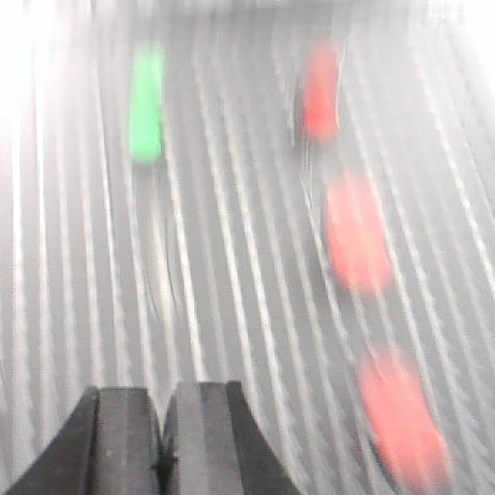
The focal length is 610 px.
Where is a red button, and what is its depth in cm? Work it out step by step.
Location: (354, 219)
Edges: (326, 240), (384, 230)
Size in pixels = √((384 - 326)² + (240 - 230)²) = 59 px
Physical size ≈ 4.1 cm
Depth = focal length × physical size / size in pixels = 610 × 4.1 / 59 = 42.4 cm
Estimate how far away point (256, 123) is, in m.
0.450
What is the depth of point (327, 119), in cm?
45.1
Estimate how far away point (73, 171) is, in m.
0.439
